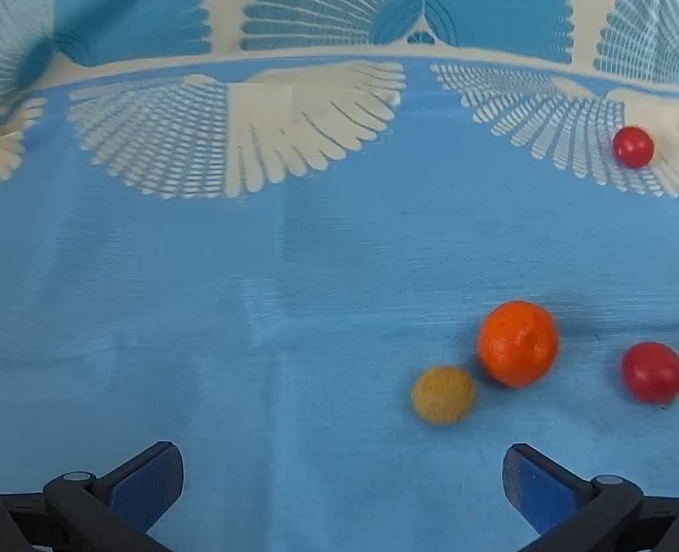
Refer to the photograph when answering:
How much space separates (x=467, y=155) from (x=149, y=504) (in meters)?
0.274

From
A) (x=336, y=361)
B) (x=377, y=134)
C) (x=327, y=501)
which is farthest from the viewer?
(x=377, y=134)

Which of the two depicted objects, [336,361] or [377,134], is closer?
[336,361]

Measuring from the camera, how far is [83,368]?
0.227 m

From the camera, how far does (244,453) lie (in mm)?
202

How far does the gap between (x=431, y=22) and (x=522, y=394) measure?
29.7cm

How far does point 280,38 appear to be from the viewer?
35.7 cm

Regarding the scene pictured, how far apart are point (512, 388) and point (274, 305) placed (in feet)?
0.399

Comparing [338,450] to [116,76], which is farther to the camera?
[116,76]

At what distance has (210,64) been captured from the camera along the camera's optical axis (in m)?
0.357

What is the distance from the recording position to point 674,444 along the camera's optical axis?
0.187 meters

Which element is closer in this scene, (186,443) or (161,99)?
(186,443)

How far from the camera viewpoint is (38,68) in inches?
13.02

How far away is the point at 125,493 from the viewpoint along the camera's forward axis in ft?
0.312

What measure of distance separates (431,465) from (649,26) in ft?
1.364

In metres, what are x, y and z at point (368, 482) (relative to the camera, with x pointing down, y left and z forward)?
(0.085, -0.012, 0.192)

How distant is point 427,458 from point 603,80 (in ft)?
1.170

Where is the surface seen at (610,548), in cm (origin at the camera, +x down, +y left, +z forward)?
(4.7, -4.9, 6.9)

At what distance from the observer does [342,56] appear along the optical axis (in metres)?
0.366

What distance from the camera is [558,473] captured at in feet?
0.340

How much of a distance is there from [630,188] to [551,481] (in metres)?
0.259

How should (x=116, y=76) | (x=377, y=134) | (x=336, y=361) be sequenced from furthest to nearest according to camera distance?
(x=116, y=76) > (x=377, y=134) > (x=336, y=361)

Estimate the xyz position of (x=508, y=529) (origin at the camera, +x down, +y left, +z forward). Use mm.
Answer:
(102, -69, 174)
